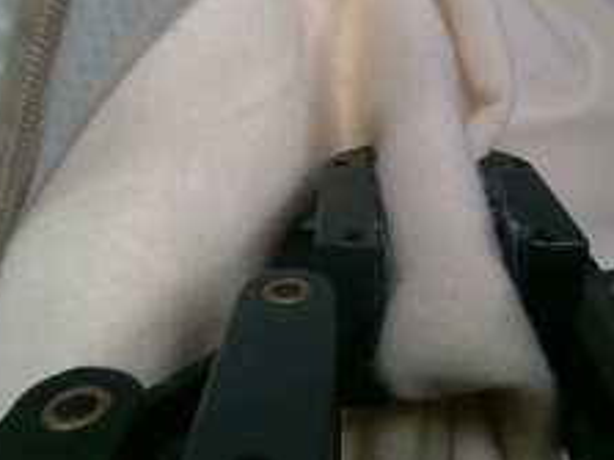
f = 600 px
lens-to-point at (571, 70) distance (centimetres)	14.4
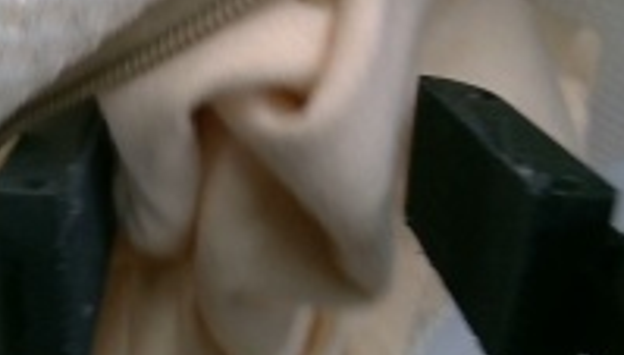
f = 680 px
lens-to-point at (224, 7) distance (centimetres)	7.4
